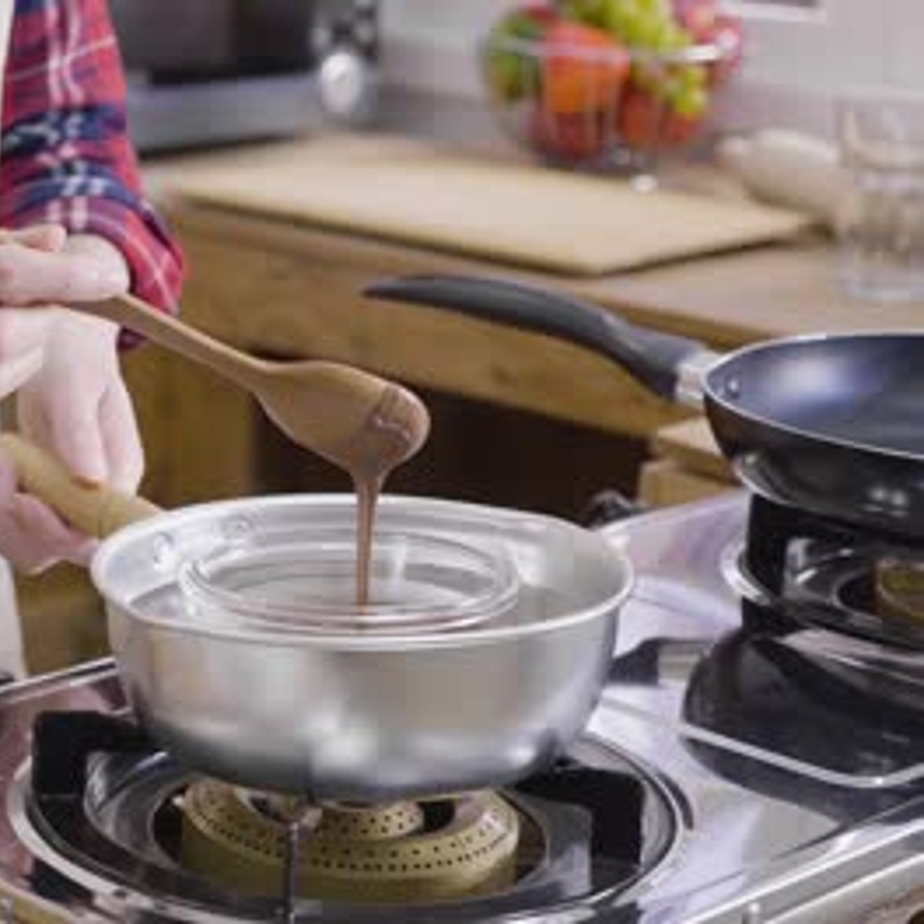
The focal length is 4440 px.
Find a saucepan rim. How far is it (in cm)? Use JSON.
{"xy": [365, 642], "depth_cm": 143.7}
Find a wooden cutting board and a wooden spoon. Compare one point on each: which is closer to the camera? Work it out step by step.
Wooden cutting board: at (488, 204), depth ~ 293.9 cm
Wooden spoon: at (288, 390), depth ~ 157.7 cm
Depths: 157.7 < 293.9
Closer: wooden spoon
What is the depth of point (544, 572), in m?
1.573
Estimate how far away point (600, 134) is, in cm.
307.2
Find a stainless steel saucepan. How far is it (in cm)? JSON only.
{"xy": [337, 663], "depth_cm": 143.7}
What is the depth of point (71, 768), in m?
1.544
